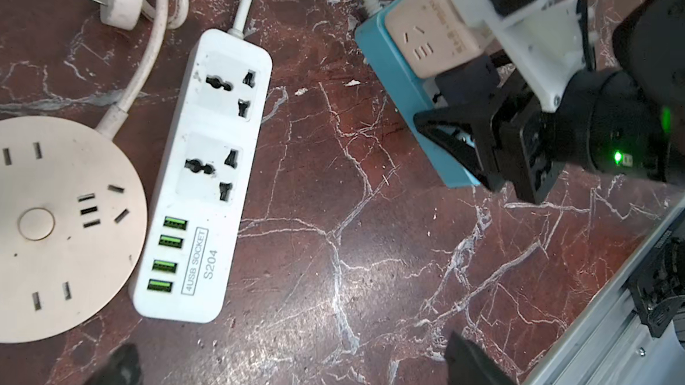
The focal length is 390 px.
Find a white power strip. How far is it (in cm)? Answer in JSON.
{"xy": [178, 286], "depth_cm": 21.4}
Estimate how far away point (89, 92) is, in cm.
23.5
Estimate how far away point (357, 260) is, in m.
0.30
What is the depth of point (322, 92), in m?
0.31
